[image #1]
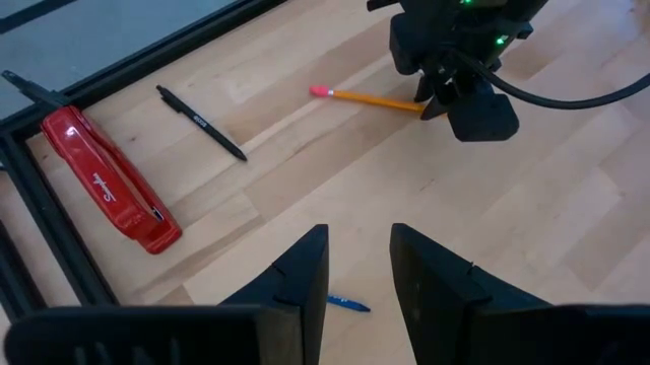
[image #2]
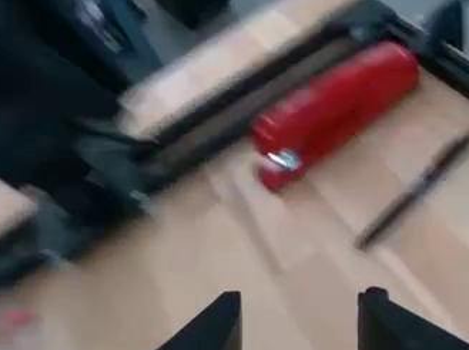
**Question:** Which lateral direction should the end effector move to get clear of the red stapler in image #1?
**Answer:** Right

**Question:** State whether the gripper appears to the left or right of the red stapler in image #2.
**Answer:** Left

